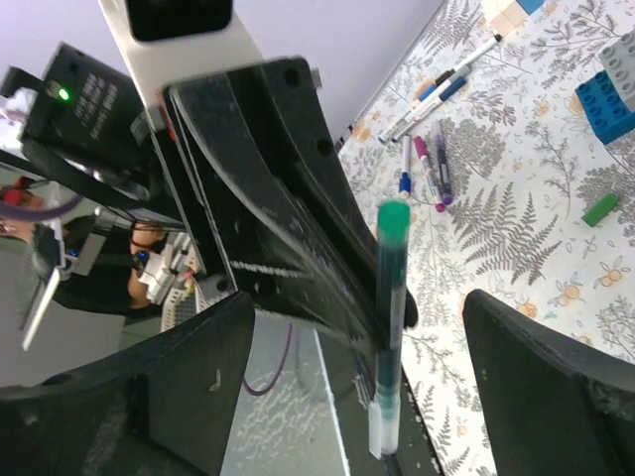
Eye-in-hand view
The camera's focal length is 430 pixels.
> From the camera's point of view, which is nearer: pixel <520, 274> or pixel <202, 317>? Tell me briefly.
The nearer to the camera, of pixel <520, 274> and pixel <202, 317>, is pixel <202, 317>.
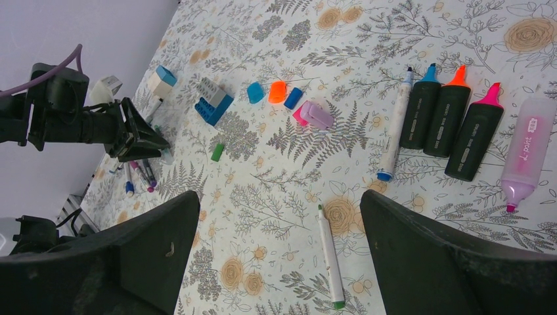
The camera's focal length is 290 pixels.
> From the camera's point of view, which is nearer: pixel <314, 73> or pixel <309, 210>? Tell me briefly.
The nearer to the camera, of pixel <314, 73> and pixel <309, 210>, is pixel <309, 210>.
